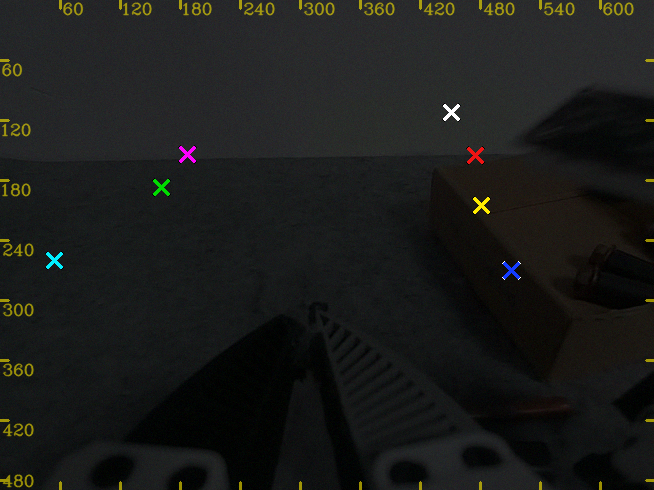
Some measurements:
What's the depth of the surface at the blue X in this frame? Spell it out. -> Twenty-five centimetres.
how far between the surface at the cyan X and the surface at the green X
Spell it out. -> Twelve centimetres.
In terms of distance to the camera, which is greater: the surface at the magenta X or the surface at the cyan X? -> The surface at the magenta X.
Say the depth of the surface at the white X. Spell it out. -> Forty-three centimetres.
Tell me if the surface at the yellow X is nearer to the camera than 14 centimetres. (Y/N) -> N.
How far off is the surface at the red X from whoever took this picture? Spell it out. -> Forty-five centimetres.
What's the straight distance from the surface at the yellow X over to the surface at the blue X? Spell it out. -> Twelve centimetres.
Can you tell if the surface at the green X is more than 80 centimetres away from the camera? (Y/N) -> N.
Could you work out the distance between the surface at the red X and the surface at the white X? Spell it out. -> Five centimetres.
